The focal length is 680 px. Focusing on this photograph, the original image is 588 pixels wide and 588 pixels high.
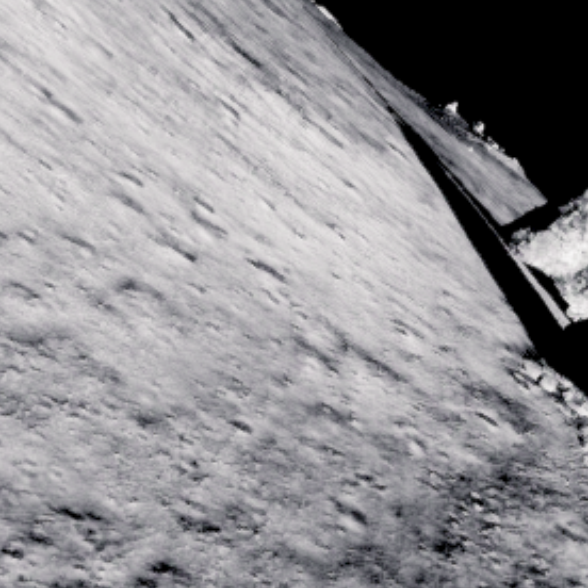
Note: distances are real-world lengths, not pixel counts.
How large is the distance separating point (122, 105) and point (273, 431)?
9301 millimetres

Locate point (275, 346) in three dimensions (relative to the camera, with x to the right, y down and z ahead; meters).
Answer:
(-0.38, 1.30, 15.81)

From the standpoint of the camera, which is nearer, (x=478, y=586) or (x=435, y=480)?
(x=478, y=586)

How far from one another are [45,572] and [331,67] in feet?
105

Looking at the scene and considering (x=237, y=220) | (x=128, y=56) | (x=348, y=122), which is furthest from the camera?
(x=348, y=122)

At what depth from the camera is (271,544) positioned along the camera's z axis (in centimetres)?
1126

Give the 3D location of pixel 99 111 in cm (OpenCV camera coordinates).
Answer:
(-448, -409, 1695)

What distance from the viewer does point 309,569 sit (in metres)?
11.4

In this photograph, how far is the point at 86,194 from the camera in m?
14.5

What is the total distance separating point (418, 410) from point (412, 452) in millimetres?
1919

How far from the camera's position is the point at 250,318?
15.8 m

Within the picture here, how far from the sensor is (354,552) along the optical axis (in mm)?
12402

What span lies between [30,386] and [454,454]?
11.4m

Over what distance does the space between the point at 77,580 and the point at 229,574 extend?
255 cm

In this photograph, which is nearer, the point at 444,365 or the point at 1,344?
the point at 1,344

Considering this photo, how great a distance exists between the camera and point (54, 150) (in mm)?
14679

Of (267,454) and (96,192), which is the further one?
(96,192)

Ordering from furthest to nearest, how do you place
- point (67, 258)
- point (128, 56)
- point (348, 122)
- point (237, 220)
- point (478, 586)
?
point (348, 122)
point (128, 56)
point (237, 220)
point (478, 586)
point (67, 258)

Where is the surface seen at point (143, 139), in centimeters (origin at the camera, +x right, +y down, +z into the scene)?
(-360, -362, 1761)

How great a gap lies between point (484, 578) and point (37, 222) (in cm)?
1184

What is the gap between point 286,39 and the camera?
3269cm

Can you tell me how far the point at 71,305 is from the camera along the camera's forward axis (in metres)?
12.2

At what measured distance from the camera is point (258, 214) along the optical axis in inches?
770
